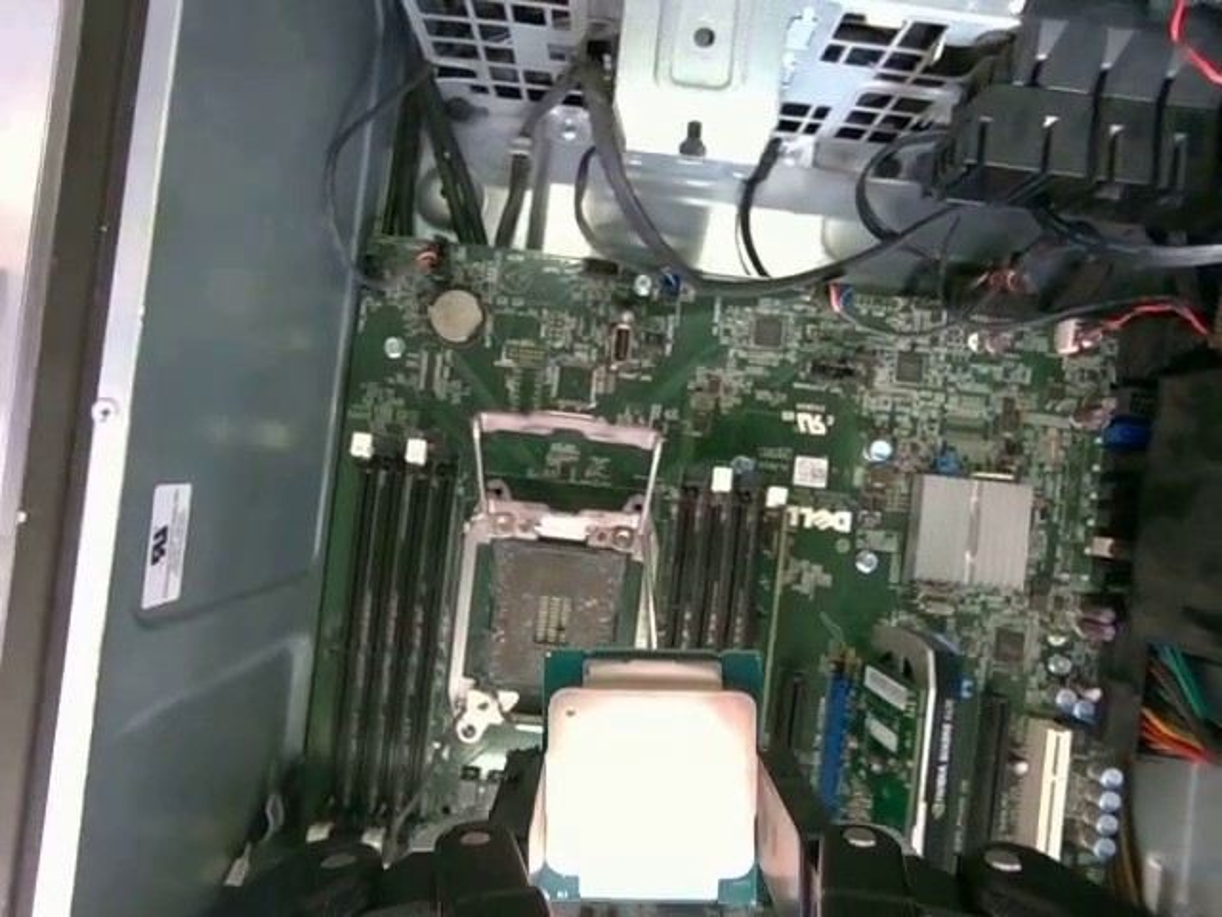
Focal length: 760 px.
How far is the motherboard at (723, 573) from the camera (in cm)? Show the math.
Physical span ~ 30.4 cm
Edges: (328, 534), (1106, 611)
Span in pixels = sqrt((1106 - 328)**2 + (611 - 534)**2) = 782 px
Depth = focal length * physical span / span in pixels = 760 * 30.4 / 782 = 29.5 cm
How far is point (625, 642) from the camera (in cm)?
29.6
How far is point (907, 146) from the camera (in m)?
0.297
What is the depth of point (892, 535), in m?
0.300
